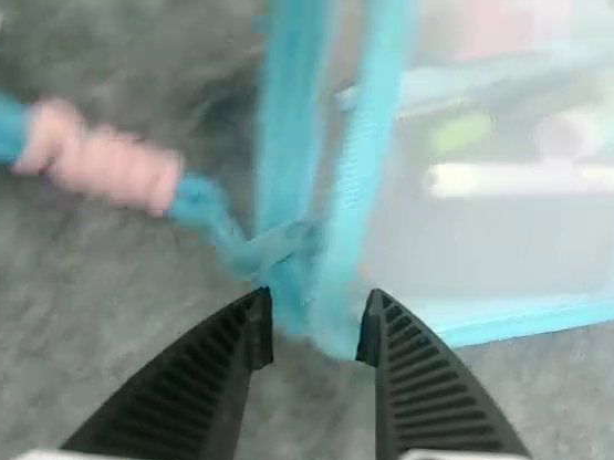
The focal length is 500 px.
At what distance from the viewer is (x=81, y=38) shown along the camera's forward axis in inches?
4.80

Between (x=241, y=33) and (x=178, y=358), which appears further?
(x=241, y=33)

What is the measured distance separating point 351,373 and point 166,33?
12.3 centimetres

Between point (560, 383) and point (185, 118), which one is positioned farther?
point (560, 383)

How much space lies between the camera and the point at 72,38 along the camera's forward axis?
0.121 meters

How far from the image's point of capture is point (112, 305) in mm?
130

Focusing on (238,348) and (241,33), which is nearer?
(238,348)

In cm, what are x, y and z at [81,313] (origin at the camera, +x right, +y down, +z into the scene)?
(-5.7, 2.1, 12.6)

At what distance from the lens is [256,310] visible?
0.393 ft

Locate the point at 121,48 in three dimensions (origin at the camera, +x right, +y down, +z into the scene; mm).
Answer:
(-47, -46, 127)

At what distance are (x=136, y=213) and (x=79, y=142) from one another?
2.4cm

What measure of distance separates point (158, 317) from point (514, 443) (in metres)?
0.093

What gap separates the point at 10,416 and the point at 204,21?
0.112m

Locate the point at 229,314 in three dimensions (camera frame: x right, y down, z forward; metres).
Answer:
(-0.018, 0.020, 0.117)

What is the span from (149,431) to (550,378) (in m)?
0.214

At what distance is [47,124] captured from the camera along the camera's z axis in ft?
0.362

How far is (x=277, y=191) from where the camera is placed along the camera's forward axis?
0.467ft

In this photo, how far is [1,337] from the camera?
0.383 ft

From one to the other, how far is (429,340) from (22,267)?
3.75 inches

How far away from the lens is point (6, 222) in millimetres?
116

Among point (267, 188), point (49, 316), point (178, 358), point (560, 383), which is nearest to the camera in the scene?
point (178, 358)

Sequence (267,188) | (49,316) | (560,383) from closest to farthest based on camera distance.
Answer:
(49,316) → (267,188) → (560,383)

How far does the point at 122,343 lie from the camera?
13.2 cm
